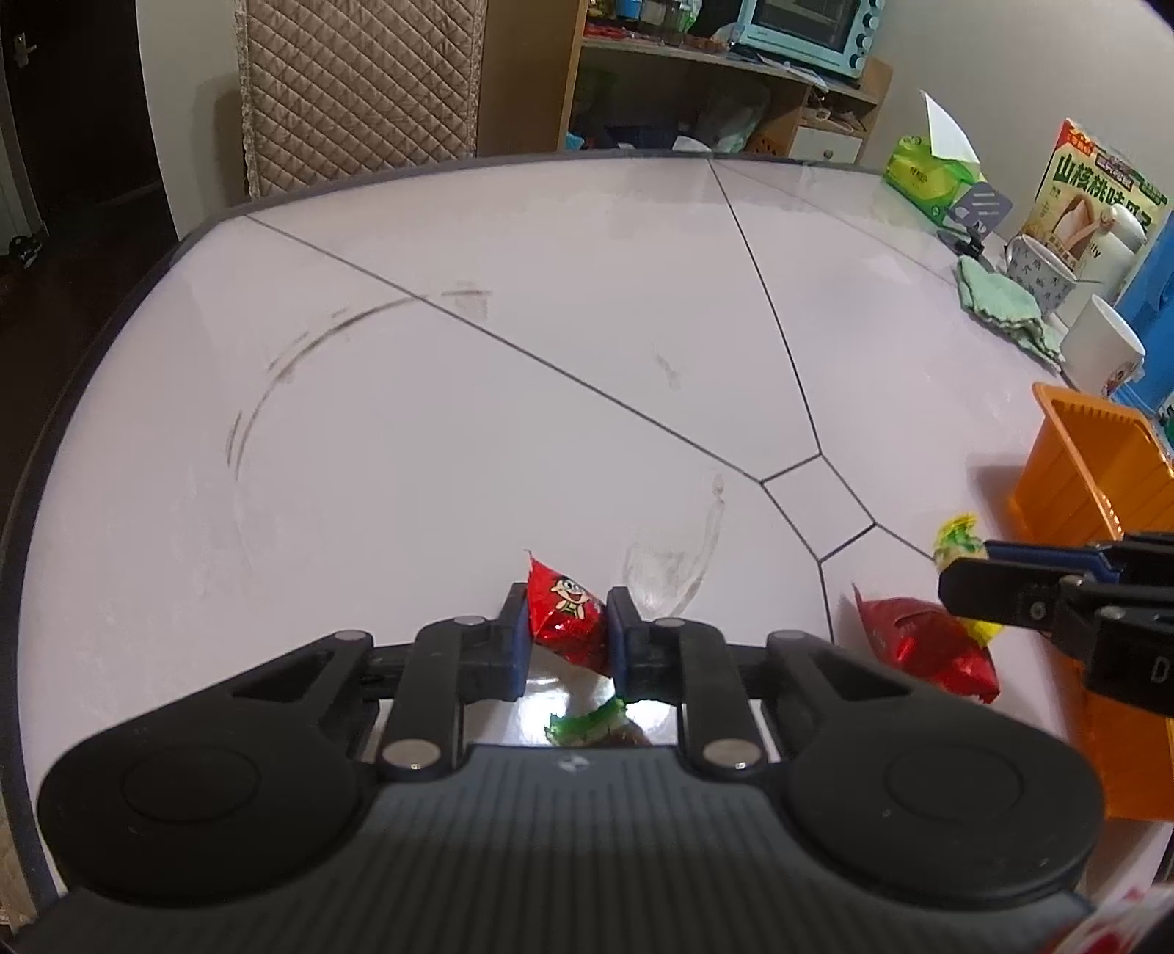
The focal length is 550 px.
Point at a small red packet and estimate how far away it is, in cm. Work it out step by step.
Pixel: (569, 624)
Endpoints: (550, 650), (585, 589)
Size in the image = √((585 − 550)² + (650 − 589)²) = 70 px
Actual size ≈ 1.9 cm
Distance from the camera = focal length × actual size / size in the image = 550 × 1.9 / 70 = 14.9 cm
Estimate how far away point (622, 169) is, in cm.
43.4
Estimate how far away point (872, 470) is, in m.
0.253
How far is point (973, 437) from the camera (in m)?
0.287
